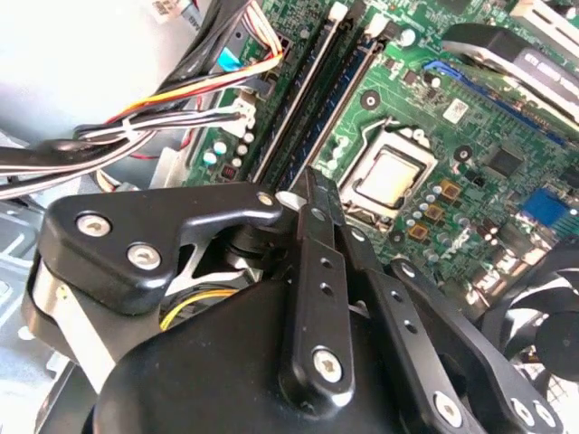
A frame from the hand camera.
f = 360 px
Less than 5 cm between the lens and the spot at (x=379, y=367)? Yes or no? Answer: No.
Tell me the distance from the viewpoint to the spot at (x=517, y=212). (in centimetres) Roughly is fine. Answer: The camera is separated from the spot at (x=517, y=212) by 26 cm.
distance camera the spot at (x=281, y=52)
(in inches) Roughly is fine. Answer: In this image, the depth of the spot at (x=281, y=52) is roughly 7 in.
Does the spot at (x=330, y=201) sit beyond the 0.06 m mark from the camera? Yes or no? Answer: Yes.
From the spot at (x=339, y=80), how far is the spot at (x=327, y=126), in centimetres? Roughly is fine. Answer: Going straight from the spot at (x=339, y=80) to the spot at (x=327, y=126) covers 3 cm.
